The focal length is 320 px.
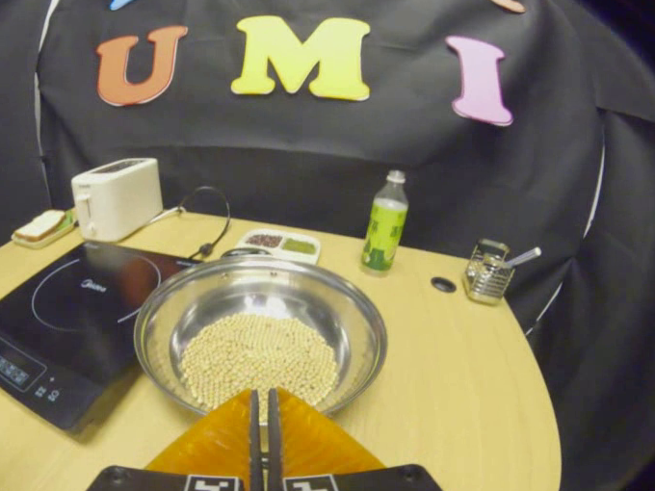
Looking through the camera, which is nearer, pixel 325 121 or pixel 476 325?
pixel 476 325

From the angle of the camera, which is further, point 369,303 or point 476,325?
point 476,325

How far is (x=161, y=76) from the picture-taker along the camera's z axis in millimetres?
655

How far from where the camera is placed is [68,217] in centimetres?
54.6

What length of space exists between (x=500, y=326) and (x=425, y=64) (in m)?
0.70

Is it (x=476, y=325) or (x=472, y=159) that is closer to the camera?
(x=476, y=325)

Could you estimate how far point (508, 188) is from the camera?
75.3 cm

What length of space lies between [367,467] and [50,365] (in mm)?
314

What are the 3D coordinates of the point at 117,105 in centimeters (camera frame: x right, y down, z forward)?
(-56.8, -49.1, 66.0)

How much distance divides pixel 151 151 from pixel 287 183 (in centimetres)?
41.2

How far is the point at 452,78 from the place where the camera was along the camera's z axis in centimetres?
65.4

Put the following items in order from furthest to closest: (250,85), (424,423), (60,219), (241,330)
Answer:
(250,85) > (60,219) > (241,330) > (424,423)

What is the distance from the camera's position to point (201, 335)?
1.093 ft

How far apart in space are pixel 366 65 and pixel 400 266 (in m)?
0.57

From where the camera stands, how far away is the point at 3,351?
0.17 metres

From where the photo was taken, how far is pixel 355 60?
0.66 metres

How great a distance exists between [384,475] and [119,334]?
1.042 ft

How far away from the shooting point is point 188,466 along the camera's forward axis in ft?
0.21

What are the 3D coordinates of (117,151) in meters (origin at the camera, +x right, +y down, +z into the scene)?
(-0.600, -0.341, 0.726)

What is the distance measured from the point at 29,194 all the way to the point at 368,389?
1049 mm

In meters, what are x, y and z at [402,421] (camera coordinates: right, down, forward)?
(0.095, 0.212, 0.284)

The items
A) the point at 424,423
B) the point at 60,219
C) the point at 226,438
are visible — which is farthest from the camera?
the point at 60,219

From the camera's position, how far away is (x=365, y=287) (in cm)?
54.4
